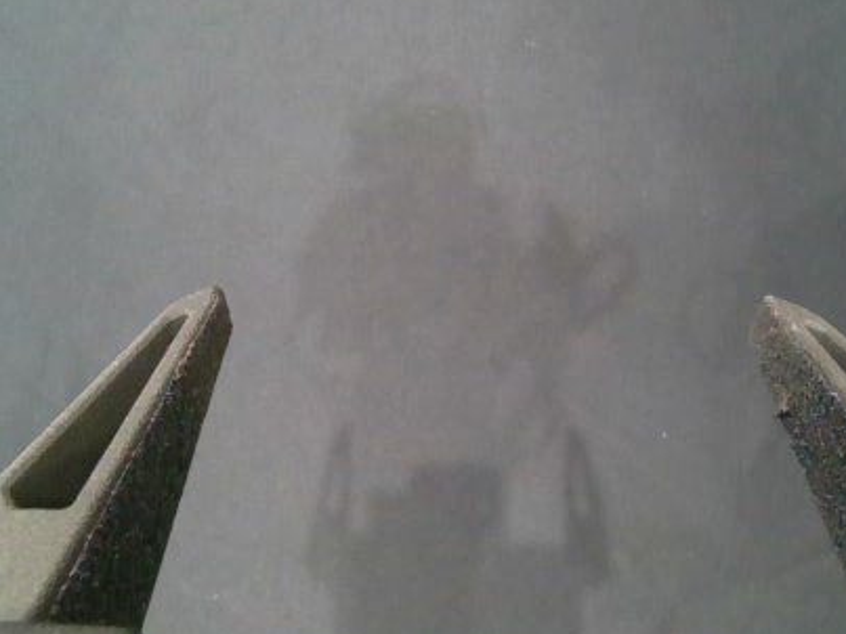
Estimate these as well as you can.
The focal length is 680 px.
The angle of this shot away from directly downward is 10°.
